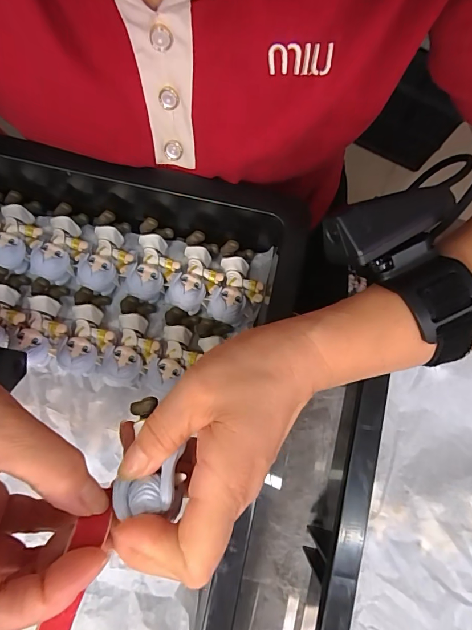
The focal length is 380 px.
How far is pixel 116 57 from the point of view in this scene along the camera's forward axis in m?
0.206

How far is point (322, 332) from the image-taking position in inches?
7.26

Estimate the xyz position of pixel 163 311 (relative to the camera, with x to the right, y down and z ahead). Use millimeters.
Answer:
(-57, -2, 299)

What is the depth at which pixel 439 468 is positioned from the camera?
0.938ft

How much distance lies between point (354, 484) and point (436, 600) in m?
0.119

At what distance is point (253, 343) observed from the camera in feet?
0.593

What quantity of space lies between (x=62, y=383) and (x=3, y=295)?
0.078m

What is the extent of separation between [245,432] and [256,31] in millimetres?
193

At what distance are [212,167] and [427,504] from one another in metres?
0.279

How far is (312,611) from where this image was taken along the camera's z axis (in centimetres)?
28.7

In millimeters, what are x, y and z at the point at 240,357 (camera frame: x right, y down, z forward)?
(2, 19, 173)

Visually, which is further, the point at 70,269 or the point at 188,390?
the point at 70,269

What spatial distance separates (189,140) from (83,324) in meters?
0.148

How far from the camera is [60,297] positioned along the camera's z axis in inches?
11.81

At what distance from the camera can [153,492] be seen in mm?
172

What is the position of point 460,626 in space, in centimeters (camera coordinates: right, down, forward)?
(15.0, 20.8, 25.6)

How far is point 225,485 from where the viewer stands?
15.1 cm

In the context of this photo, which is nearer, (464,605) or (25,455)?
(25,455)

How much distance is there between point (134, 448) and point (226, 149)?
0.180 meters

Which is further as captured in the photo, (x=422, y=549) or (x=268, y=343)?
(x=422, y=549)

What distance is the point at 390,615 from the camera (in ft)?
0.836

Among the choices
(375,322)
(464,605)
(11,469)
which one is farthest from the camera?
(464,605)

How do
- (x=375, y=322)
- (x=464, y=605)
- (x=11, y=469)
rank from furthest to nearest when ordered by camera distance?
(x=464, y=605)
(x=375, y=322)
(x=11, y=469)
